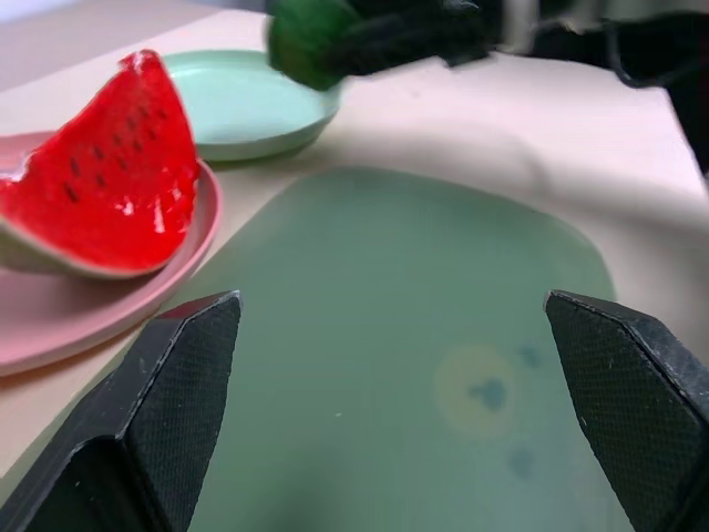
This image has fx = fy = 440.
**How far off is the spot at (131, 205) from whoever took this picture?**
Roughly 0.214 metres.

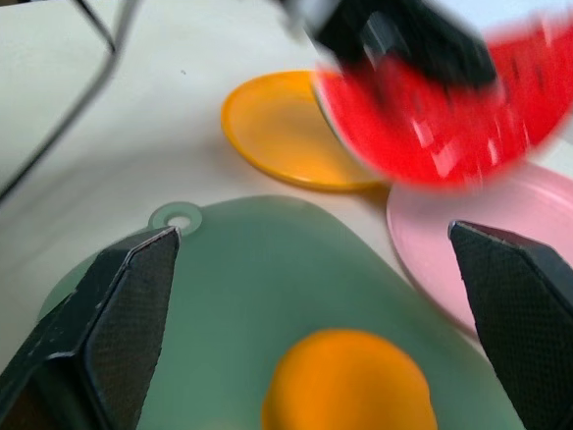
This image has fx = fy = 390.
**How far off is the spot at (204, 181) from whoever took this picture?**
Roughly 0.324 metres.

